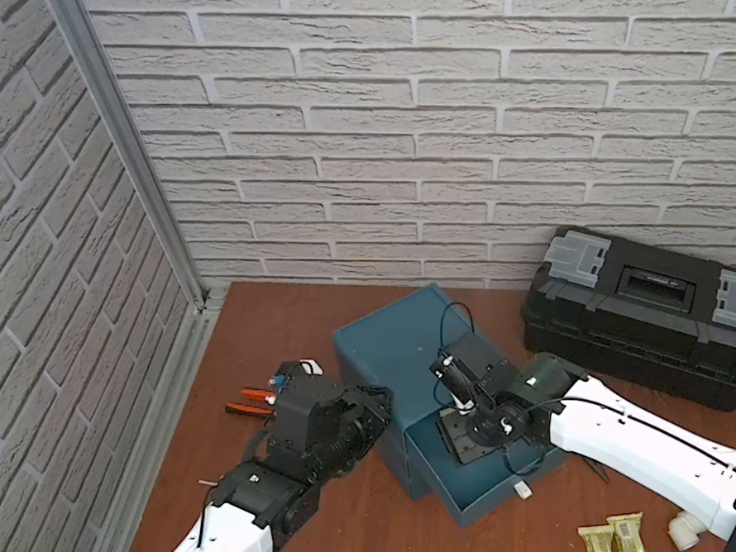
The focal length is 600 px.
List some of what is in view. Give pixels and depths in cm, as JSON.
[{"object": "black plastic toolbox", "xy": [660, 317], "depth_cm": 97.0}]
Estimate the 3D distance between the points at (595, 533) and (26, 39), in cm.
101.9
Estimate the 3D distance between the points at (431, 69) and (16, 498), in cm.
82.1
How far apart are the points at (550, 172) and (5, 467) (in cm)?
91.3
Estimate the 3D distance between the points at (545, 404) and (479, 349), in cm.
11.1
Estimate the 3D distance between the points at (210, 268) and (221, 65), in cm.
43.0
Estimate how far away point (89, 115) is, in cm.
90.9
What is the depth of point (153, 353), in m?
1.114
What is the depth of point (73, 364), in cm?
86.7
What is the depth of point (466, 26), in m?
0.862
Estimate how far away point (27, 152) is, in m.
0.767
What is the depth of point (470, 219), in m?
1.136
